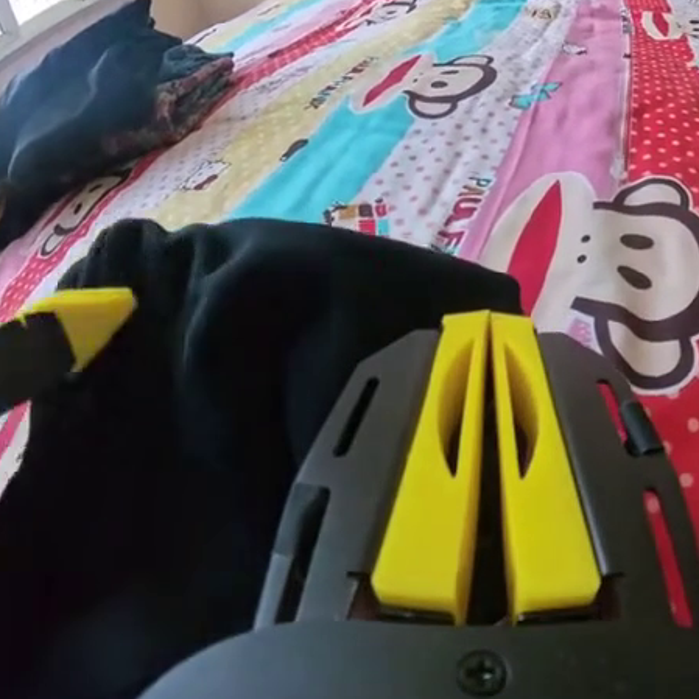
Point 210,39 is at a depth of 92.9 centimeters.
Along the camera's viewing axis, point 263,137 is 42.2 centimeters out.
The segment joining point 274,35 and point 407,140 has a length of 67.8 centimeters.
Of point 144,145 and point 274,35, the more remote from the camera is point 274,35.
